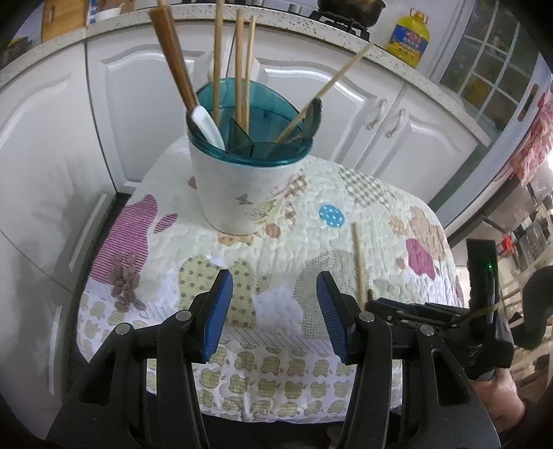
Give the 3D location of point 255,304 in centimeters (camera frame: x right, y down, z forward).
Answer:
(-1.8, 7.8, 20.2)

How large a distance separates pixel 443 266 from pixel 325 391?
0.323 metres

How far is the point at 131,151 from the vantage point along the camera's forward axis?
0.574 metres

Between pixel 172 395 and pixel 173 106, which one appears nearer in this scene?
pixel 172 395

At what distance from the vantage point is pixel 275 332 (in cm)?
18.9

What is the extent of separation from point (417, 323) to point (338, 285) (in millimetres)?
108

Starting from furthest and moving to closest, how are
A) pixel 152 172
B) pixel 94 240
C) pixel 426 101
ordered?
1. pixel 94 240
2. pixel 426 101
3. pixel 152 172

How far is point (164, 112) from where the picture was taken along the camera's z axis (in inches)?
18.80

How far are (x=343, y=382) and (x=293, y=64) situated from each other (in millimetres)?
580

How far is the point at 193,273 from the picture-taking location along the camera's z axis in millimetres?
205

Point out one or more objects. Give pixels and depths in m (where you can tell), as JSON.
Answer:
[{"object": "cup", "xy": [249, 182], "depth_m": 0.167}, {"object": "yellow oil bottle", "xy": [409, 39]}, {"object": "translucent teal plastic insert", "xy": [249, 137]}, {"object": "speckled cream countertop", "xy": [304, 25]}, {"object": "quilted patchwork cloth", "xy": [376, 214], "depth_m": 0.332}]

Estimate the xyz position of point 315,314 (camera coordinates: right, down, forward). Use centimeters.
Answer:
(4.4, 9.4, 20.9)

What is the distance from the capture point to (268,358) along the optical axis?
17.2 centimetres

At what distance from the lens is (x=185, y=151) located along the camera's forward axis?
0.311 m

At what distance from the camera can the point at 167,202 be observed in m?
0.247

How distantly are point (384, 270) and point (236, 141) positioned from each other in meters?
0.253

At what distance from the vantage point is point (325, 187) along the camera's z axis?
336 mm

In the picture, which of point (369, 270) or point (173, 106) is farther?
point (173, 106)
